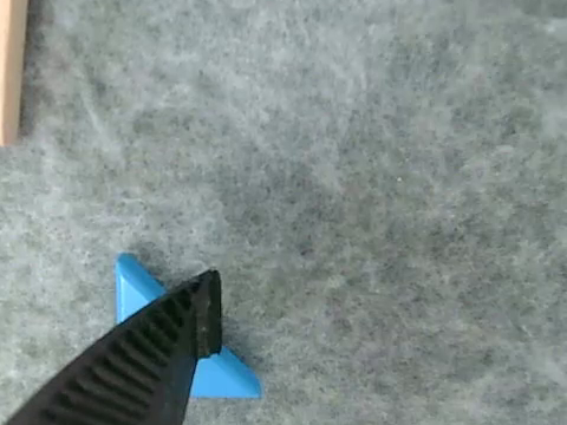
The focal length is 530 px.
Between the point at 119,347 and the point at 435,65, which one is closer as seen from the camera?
the point at 119,347

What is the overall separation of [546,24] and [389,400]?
0.104m

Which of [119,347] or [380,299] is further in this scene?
[380,299]

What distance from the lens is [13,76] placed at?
0.117 meters

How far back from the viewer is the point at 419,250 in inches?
5.63

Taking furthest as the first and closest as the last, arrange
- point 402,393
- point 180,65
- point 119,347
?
point 402,393
point 180,65
point 119,347

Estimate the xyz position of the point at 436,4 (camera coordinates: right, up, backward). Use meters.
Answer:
(0.036, 0.049, -0.130)

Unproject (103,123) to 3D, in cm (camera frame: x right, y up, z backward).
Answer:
(-4.4, 2.2, -12.8)

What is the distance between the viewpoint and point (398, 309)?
146 mm

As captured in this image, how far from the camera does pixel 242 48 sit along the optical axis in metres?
0.128

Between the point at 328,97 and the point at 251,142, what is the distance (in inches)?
0.87

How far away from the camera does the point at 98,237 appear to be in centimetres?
13.4

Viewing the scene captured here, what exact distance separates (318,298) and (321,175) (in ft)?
0.107

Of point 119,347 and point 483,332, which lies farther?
point 483,332

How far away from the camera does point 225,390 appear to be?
0.454ft

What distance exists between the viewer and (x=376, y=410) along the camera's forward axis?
152 millimetres

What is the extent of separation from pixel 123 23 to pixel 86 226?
0.166ft

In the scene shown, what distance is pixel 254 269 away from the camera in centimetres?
14.0

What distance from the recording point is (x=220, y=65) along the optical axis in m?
0.128

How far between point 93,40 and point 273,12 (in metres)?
0.043

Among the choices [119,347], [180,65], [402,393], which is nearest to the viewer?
[119,347]

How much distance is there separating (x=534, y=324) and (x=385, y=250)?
0.046 meters

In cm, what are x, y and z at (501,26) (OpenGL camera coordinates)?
(5.2, 4.5, -13.3)
